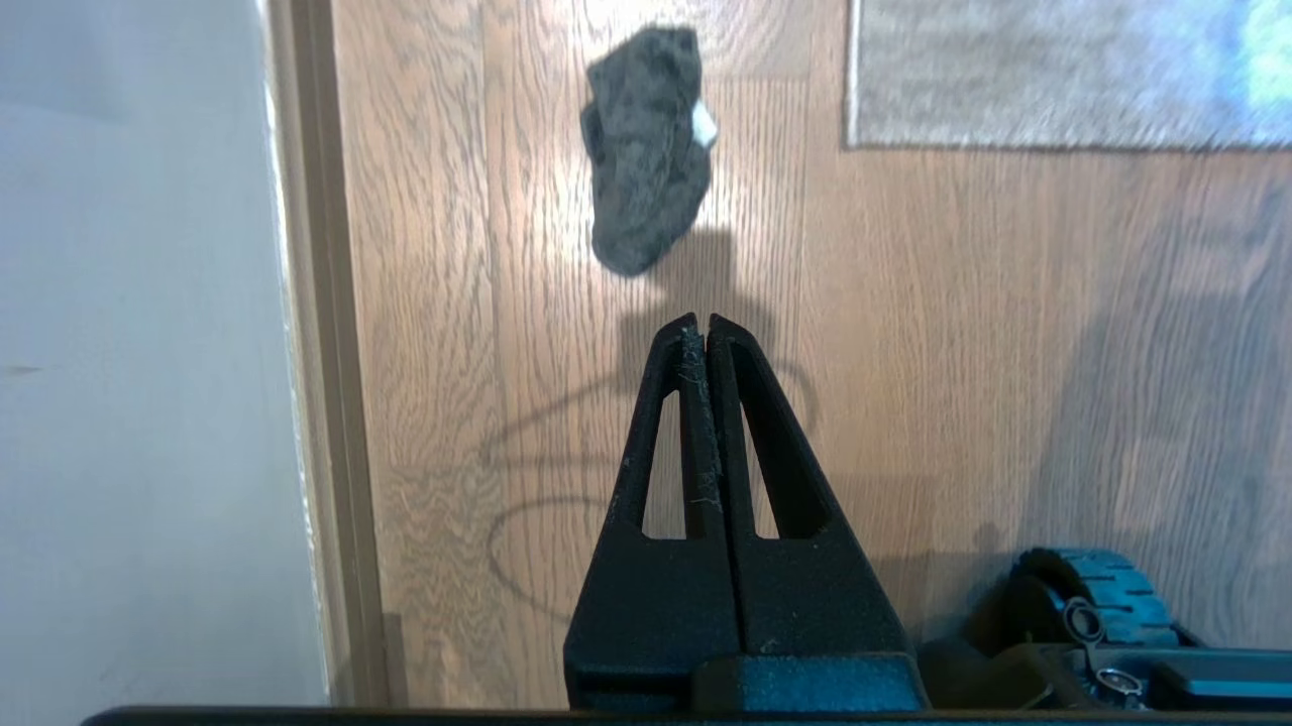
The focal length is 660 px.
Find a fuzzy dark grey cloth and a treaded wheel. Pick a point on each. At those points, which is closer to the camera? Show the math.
Fuzzy dark grey cloth: at (648, 157), depth ≈ 46.6 cm
Treaded wheel: at (1056, 576), depth ≈ 51.6 cm
Comparison: 46.6 < 51.6
Closer to the camera: fuzzy dark grey cloth
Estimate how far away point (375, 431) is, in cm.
57.3
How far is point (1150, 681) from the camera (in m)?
0.39
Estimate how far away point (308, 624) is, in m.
0.52
